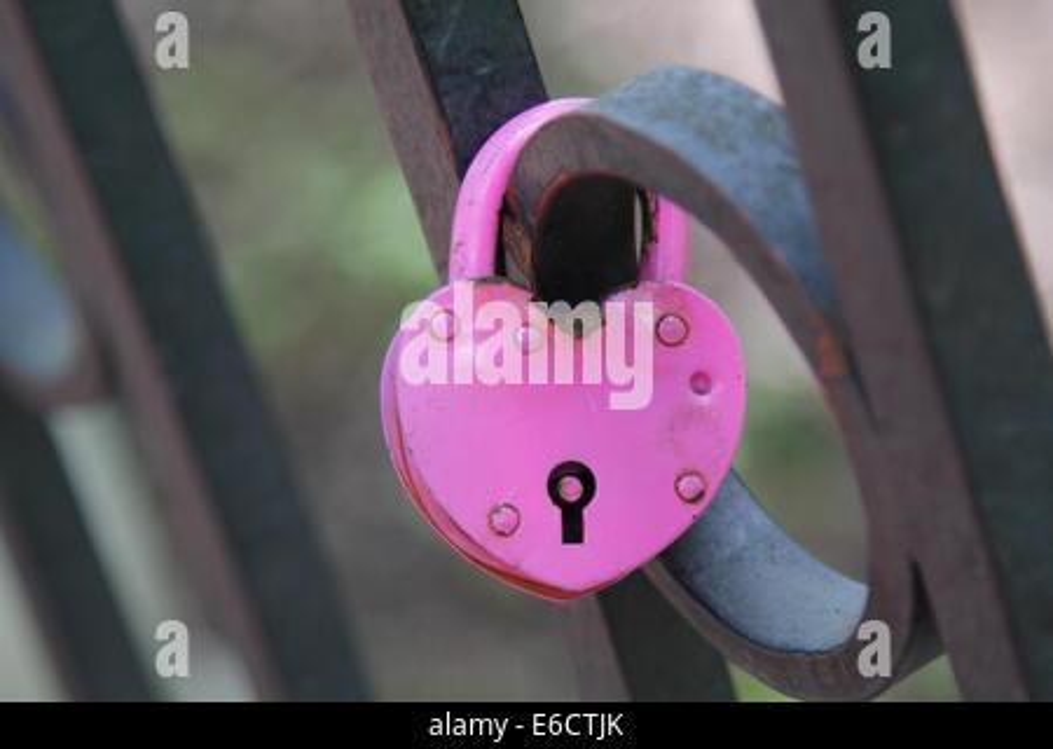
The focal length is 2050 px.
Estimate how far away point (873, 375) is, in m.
0.244
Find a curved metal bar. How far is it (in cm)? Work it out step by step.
Location: (787, 265)
Opposite edges: (665, 69), (843, 696)
Size in the image = √((843 − 665)² + (696 − 69)²) = 652 px
Actual size ≈ 8.5 cm
Depth = focal length × actual size ÷ size in the image = 2050 × 8.5 ÷ 652 = 26.7 cm
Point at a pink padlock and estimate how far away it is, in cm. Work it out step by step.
Location: (560, 403)
Opposite edges: (499, 132), (602, 586)
Size in the image = √((602 − 499)² + (586 − 132)²) = 466 px
Actual size ≈ 6.5 cm
Depth = focal length × actual size ÷ size in the image = 2050 × 6.5 ÷ 466 = 28.6 cm
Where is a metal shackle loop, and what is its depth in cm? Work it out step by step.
Location: (494, 190)
Opposite edges: (462, 186), (689, 242)
Size in the image = √((689 − 462)² + (242 − 186)²) = 234 px
Actual size ≈ 3.4 cm
Depth = focal length × actual size ÷ size in the image = 2050 × 3.4 ÷ 234 = 29.8 cm
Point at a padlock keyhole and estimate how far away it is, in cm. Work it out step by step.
Location: (572, 497)
Opposite edges: (569, 462), (574, 541)
Size in the image = √((574 − 569)² + (541 − 462)²) = 79 px
Actual size ≈ 1.1 cm
Depth = focal length × actual size ÷ size in the image = 2050 × 1.1 ÷ 79 = 28.5 cm
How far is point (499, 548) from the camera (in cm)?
28.7
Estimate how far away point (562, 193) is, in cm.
28.5
